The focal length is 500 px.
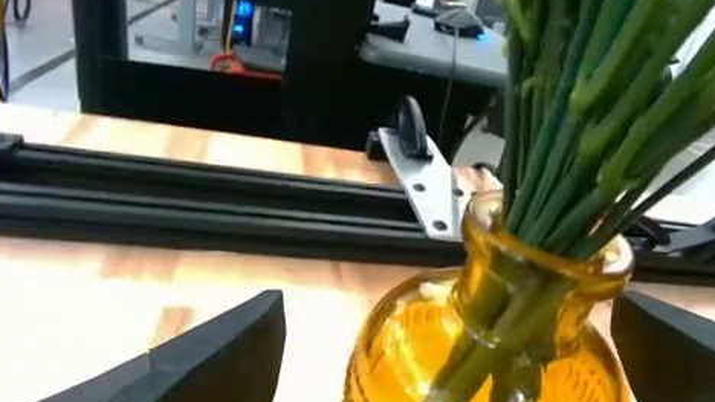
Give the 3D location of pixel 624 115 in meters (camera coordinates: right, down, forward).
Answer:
(0.035, -0.011, 0.062)

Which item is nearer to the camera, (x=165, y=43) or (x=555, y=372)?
(x=555, y=372)

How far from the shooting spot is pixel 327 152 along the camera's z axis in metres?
0.442

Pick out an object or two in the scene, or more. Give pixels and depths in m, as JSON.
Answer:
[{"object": "yellow vase", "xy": [488, 390], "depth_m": 0.081}]

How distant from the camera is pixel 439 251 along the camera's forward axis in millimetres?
304

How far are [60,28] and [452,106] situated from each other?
3819 mm

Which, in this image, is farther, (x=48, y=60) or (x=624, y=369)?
(x=48, y=60)

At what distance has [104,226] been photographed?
27.2 centimetres

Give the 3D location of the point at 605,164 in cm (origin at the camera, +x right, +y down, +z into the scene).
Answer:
(3.5, -0.5, 6.7)

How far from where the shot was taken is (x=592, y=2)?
0.200 ft

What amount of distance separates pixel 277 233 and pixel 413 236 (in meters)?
0.080

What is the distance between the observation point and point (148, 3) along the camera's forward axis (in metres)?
3.626

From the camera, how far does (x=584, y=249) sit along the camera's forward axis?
7.4 cm

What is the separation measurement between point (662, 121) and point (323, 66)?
1.908ft

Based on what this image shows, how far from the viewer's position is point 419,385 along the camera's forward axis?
0.085 m

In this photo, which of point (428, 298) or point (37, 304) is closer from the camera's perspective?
point (428, 298)

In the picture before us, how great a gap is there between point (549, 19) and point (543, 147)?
0.058 feet

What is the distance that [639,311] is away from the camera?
0.299 ft
